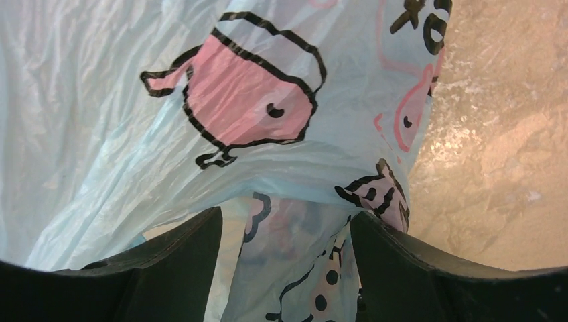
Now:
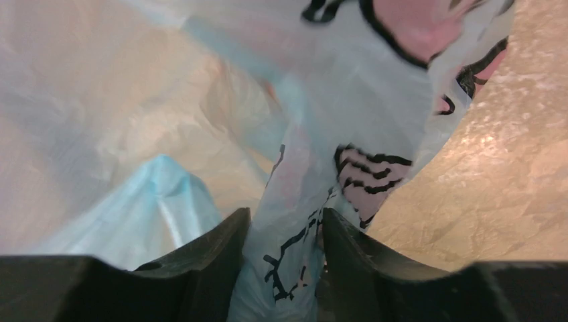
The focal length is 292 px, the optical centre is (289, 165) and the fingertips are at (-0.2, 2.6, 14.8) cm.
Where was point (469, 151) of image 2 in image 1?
[423, 159]
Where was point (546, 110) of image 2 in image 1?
[479, 111]
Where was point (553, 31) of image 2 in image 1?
[464, 43]
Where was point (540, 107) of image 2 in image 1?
[473, 109]
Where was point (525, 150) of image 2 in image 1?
[472, 149]
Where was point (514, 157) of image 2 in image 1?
[464, 157]
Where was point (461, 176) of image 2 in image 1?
[422, 183]
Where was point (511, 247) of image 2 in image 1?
[486, 242]
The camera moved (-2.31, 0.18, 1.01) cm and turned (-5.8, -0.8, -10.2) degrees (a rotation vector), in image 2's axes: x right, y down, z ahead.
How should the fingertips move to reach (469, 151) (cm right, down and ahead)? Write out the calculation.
In image 1: (423, 159)
Lens distortion: small
With the camera's turn undone = (423, 159) rotated by (5.8, 0.8, 10.2) degrees = (430, 154)
Disparity in x = 430 - 469 = -39 px
Pixels from centre = 430 - 289 = 141 px
Depth = (focal length · move right - pixels from centre · move ahead) / disparity = (292 · (-2.31) - 141 · 1.01) / (-39) = (-674.52 - 142.41) / (-39) = -816.93 / (-39) = 20.9 cm
Right of the camera ≈ 13.1 cm
Down from the camera ≈ -1.0 cm
Offset = (right, down, depth) - fingertips = (13.1, -1.0, 20.9) - (-0.2, 2.6, 14.8) = (13.3, -3.6, 6.1) cm
Between the fingers? no
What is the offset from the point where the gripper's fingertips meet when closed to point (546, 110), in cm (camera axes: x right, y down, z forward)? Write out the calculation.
In image 1: (479, 111)
Lens distortion: small
With the camera's turn undone = (479, 111) rotated by (5.8, 0.8, 10.2) degrees = (498, 116)
Disparity in x = 498 - 546 = -48 px
Pixels from centre = 498 - 289 = 209 px
Depth = (focal length · move right - pixels from centre · move ahead) / disparity = (292 · (-2.31) - 209 · 1.01) / (-48) = (-674.52 - 211.09) / (-48) = -885.61 / (-48) = 18.5 cm
Right of the camera ≈ 16.5 cm
Down from the camera ≈ -3.5 cm
Offset = (right, down, depth) - fingertips = (16.5, -3.5, 18.5) - (-0.2, 2.6, 14.8) = (16.7, -6.1, 3.7) cm
Between the fingers? no
